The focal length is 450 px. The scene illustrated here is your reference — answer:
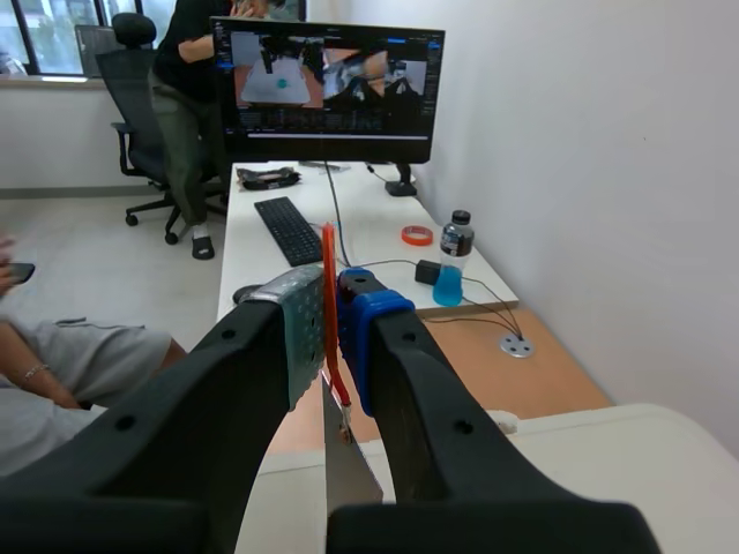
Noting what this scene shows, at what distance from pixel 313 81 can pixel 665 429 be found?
108.8 cm

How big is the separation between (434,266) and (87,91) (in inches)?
105.56

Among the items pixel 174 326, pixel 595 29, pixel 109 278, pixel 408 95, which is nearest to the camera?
pixel 595 29

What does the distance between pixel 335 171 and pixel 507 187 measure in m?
0.780

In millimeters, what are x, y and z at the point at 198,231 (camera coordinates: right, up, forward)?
(-963, 232, 2433)

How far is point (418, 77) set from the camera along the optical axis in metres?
1.222

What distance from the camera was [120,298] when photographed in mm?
2091

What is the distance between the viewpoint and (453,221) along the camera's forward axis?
94.7cm

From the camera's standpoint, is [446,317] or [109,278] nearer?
[446,317]

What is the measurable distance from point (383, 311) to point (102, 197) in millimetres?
3444

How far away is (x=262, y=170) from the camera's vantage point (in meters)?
1.620

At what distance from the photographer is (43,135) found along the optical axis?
9.034ft

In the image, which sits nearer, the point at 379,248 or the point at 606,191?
the point at 606,191

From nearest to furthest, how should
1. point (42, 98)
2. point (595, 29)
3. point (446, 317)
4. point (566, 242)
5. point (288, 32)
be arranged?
point (595, 29) < point (566, 242) < point (446, 317) < point (288, 32) < point (42, 98)

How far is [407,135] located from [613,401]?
2.835 ft

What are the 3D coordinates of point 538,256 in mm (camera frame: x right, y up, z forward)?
(366, 39, 1016)

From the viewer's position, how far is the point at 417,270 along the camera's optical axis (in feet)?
3.589

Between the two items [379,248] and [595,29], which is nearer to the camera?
[595,29]

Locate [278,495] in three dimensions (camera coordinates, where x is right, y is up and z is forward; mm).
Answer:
(-90, -205, 415)

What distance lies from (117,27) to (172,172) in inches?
31.88

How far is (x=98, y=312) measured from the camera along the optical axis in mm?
1992

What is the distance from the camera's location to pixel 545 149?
3.164 ft

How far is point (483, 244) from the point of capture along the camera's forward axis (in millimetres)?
1257
